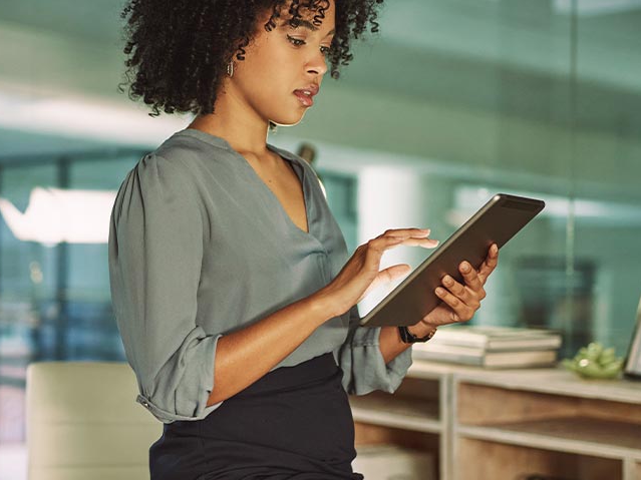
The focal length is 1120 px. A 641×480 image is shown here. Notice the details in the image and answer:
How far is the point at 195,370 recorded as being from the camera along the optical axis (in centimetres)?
126

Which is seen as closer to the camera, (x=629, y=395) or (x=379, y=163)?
(x=629, y=395)

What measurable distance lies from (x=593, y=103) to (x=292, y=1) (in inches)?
96.6

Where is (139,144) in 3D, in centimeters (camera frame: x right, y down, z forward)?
(-62, -33, 380)

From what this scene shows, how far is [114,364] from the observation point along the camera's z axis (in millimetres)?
2455

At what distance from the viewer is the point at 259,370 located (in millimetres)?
1303

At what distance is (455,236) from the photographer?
4.67 feet

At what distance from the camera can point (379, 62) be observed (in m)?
3.91

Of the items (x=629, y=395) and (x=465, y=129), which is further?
(x=465, y=129)

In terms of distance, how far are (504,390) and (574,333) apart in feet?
3.16

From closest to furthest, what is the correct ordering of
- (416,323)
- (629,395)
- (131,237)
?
1. (131,237)
2. (416,323)
3. (629,395)

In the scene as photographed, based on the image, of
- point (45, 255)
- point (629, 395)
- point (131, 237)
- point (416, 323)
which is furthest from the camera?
point (45, 255)

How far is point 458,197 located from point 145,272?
2.64 metres

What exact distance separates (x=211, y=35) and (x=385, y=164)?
2481mm

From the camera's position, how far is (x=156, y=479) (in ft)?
4.56

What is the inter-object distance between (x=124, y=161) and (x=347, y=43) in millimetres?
2064

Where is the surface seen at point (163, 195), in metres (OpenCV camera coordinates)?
(-0.19, -0.05, 1.33)

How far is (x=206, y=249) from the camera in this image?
54.3 inches

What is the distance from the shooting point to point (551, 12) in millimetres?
3747

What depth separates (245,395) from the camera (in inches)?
54.4

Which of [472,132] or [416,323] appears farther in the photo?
[472,132]

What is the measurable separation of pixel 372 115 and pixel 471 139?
1.16 feet

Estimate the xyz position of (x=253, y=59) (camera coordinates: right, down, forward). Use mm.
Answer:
(-89, -238, 1473)
